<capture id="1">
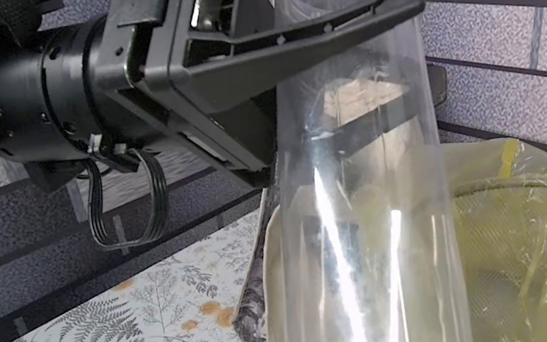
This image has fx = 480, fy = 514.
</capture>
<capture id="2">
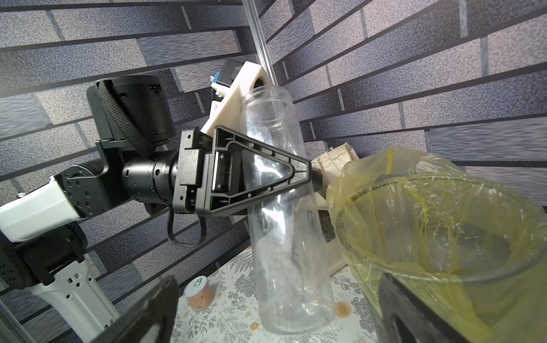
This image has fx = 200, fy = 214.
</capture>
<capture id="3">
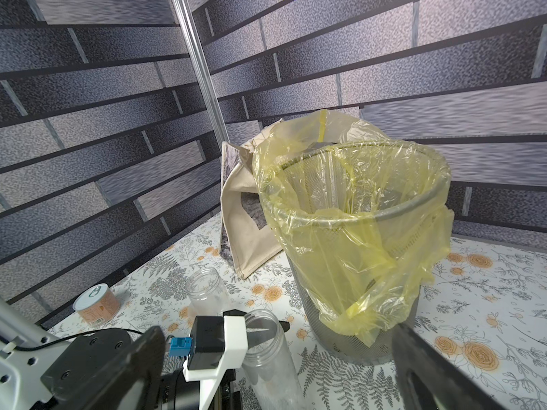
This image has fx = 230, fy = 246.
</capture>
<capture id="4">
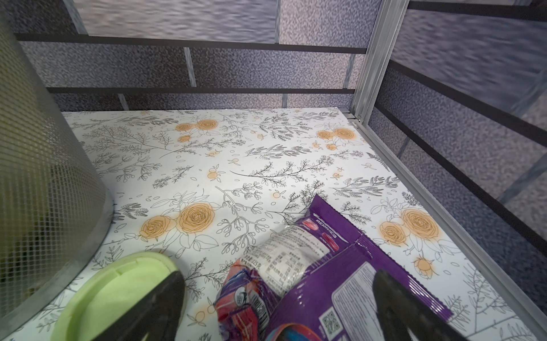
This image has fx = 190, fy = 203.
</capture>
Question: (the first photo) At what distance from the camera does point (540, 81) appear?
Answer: 57.8 centimeters.

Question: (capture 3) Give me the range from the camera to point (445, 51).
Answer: 45.0 centimeters.

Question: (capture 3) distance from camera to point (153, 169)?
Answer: 78.5 centimeters.

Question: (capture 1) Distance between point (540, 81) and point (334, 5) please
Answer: 52.4 centimeters.

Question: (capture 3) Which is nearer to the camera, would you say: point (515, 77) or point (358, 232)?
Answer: Point (358, 232).

